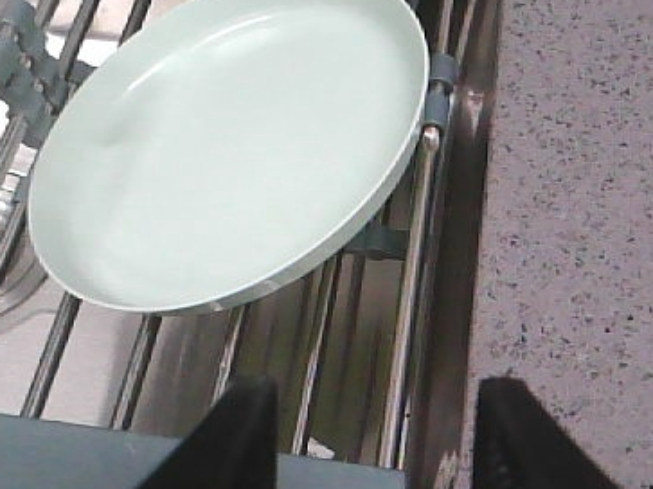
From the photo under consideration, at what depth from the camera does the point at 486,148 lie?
0.33 metres

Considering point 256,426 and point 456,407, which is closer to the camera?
point 256,426

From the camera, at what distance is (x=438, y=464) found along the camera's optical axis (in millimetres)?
286

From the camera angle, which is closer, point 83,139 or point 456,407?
point 456,407

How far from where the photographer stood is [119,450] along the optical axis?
0.878ft

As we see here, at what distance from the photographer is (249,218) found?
36.1 centimetres

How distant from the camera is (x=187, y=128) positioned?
0.40 metres

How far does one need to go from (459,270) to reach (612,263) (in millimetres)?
53

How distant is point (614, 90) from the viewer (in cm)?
33.8

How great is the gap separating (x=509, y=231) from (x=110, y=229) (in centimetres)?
17.1

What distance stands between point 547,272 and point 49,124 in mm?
236

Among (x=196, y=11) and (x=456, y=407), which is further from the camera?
(x=196, y=11)

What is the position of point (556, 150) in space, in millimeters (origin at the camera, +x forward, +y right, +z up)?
(326, 86, 35)

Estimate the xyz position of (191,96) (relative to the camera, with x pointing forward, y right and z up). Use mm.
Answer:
(408, -61, 68)

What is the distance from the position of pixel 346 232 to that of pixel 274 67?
131 millimetres

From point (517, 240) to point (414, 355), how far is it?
0.180 ft

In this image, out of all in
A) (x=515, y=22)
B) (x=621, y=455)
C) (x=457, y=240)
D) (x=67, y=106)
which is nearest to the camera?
(x=621, y=455)

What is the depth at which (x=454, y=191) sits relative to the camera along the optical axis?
33.5cm

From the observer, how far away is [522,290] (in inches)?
11.78

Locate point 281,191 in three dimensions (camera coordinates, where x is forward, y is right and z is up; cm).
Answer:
(36.3, -1.8, 2.2)

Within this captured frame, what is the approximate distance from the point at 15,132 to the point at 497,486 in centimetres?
32.5

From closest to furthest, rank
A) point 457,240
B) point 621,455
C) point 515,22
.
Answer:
1. point 621,455
2. point 457,240
3. point 515,22

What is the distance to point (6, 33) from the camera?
1.228ft
